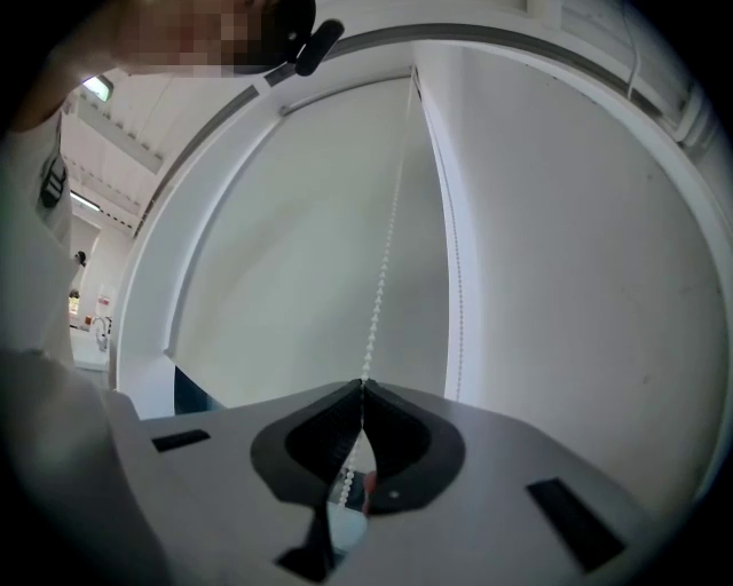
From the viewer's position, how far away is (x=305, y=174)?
36.9 cm

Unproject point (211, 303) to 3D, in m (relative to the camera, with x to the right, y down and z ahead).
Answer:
(-0.384, 0.024, 0.339)

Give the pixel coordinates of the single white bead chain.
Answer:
(381, 274)

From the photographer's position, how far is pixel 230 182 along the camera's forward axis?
0.52 metres

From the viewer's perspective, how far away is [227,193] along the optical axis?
490mm

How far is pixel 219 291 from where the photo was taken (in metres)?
0.34

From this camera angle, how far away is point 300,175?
14.69 inches

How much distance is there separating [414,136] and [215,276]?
59.8 cm

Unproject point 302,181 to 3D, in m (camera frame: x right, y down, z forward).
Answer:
(-0.158, -0.274, 0.363)

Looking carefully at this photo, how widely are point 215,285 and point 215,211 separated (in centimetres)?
35.7

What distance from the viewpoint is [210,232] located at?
43.8cm

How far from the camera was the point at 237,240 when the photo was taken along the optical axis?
0.37m

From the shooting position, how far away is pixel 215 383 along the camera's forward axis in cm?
27.9
